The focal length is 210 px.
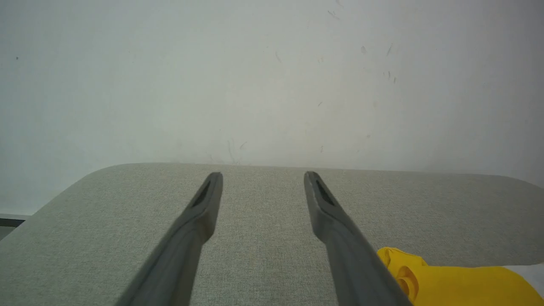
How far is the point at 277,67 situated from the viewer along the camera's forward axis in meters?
0.513

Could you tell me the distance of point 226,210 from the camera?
1.034ft

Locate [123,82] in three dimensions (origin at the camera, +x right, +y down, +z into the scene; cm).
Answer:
(-38.6, -21.0, 52.6)

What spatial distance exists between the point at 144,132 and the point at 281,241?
0.529m

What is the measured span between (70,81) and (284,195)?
2.102 feet

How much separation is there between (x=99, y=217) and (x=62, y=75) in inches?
19.02

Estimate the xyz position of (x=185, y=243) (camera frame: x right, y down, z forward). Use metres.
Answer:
(-0.028, 0.027, 0.068)

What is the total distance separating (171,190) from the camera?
36.2 centimetres

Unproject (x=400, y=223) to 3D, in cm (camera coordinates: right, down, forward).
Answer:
(19.2, 9.1, 30.4)

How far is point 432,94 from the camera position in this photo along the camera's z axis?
537 millimetres

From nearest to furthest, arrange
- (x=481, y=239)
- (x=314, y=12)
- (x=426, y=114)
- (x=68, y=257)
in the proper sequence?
(x=68, y=257)
(x=481, y=239)
(x=314, y=12)
(x=426, y=114)

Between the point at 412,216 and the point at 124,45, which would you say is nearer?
the point at 412,216

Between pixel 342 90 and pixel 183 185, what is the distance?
0.443 metres

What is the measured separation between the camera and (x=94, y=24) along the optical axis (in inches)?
18.40

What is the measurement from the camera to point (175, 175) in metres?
0.413

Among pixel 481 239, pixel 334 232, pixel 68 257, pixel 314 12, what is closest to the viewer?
pixel 334 232

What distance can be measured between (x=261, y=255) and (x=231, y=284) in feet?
0.155

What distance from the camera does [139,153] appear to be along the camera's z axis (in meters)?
0.615

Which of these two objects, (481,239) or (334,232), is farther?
(481,239)

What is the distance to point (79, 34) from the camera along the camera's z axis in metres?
0.475

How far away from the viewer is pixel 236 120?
570mm

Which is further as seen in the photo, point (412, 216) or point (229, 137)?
point (229, 137)

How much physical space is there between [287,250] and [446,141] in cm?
62.3
